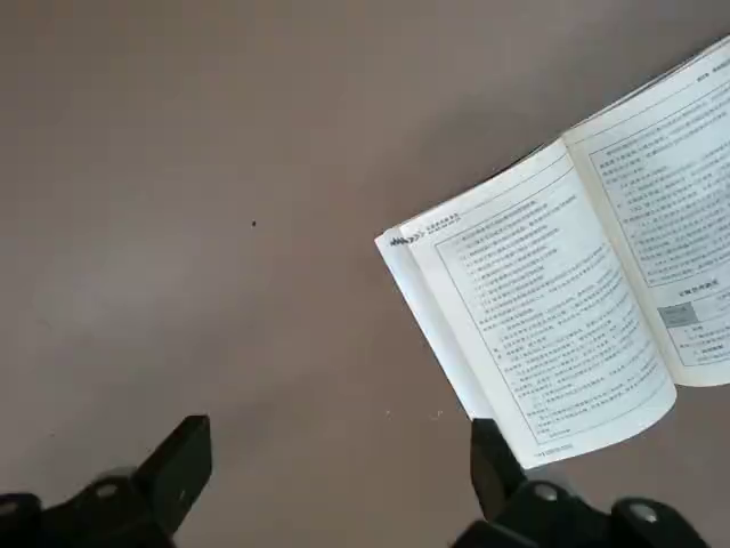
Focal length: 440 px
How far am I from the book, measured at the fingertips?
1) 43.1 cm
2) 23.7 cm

2)

